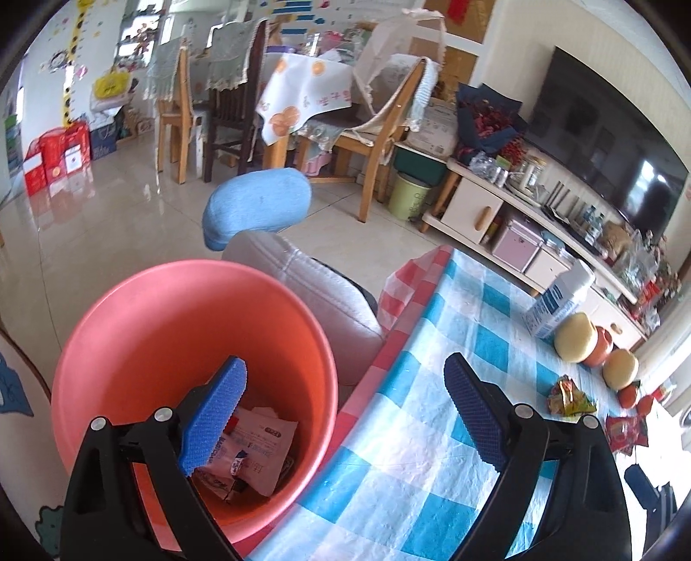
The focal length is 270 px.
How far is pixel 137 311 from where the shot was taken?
181 millimetres

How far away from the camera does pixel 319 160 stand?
5.168 feet

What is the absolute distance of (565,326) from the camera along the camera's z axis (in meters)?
0.301

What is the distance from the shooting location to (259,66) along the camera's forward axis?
2.582ft

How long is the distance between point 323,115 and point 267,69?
39.9 cm

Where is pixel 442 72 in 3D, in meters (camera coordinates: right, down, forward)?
(0.558, -1.254, 1.112)

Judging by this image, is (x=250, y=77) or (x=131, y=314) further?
(x=250, y=77)

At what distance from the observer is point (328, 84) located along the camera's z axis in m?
0.922

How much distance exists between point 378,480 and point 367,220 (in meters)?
1.341

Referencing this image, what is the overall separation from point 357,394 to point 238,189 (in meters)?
0.380

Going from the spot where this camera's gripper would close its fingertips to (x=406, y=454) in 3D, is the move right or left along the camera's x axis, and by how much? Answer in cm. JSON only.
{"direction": "right", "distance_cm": 4.8}

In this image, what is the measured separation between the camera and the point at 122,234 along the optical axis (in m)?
0.892

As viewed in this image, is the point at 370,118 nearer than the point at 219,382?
No

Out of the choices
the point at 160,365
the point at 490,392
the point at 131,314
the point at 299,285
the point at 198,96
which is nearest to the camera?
the point at 490,392

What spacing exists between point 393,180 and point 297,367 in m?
1.505

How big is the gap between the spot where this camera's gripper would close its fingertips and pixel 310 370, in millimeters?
69

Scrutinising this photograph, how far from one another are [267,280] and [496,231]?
54.54 inches

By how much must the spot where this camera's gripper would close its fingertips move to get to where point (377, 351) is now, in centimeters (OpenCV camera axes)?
(3.1, 3.3, 13.3)

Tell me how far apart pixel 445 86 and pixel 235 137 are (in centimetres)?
127.4

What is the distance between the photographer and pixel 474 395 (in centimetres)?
8.0

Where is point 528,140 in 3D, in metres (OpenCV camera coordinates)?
(1.010, -0.808, 1.058)

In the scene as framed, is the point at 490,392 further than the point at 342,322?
No

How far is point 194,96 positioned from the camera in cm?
105.8

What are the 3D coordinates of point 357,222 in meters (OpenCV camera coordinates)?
(0.052, -0.333, 1.373)

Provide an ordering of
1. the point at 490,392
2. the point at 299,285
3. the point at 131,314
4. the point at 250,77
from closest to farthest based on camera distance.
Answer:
the point at 490,392 → the point at 131,314 → the point at 299,285 → the point at 250,77

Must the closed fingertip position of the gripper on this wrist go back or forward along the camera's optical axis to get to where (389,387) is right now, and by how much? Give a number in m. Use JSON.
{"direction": "forward", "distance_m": 0.084}

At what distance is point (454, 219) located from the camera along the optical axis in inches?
51.25
